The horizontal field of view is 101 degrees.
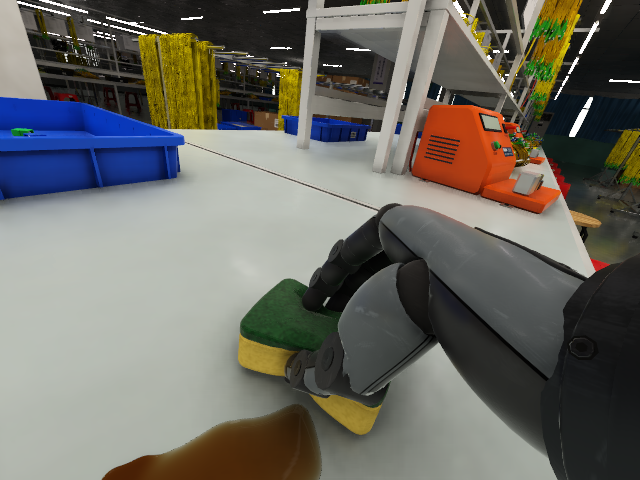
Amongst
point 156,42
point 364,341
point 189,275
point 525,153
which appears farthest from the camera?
point 156,42

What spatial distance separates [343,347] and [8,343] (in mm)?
216

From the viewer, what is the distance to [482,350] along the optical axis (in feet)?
0.188

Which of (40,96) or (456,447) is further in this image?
(40,96)

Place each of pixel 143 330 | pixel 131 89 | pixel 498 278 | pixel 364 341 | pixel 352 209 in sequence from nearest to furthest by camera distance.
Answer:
pixel 498 278 → pixel 364 341 → pixel 143 330 → pixel 352 209 → pixel 131 89

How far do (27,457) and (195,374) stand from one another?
0.072m

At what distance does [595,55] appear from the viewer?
6.161 metres

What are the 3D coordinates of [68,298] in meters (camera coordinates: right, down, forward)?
(-0.194, 0.045, 0.203)

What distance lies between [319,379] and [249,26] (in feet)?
34.806

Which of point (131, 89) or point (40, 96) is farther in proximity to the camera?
point (131, 89)

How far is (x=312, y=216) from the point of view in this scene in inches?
16.17

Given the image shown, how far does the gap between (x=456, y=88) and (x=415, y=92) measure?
1.655m

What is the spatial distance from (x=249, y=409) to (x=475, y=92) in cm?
247.6

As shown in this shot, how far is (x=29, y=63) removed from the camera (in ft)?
7.953

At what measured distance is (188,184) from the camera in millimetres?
468

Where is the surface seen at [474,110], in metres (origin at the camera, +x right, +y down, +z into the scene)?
(0.370, -0.310, 0.630)

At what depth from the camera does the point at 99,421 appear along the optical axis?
13.4 centimetres

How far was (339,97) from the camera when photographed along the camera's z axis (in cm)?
102.1

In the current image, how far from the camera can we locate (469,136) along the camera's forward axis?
0.646 m

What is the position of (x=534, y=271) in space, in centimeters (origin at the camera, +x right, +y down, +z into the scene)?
(5.0, 0.7, 6.1)

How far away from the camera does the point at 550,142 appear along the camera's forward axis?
11672mm

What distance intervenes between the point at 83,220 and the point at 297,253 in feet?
0.838

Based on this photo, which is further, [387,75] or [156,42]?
[387,75]
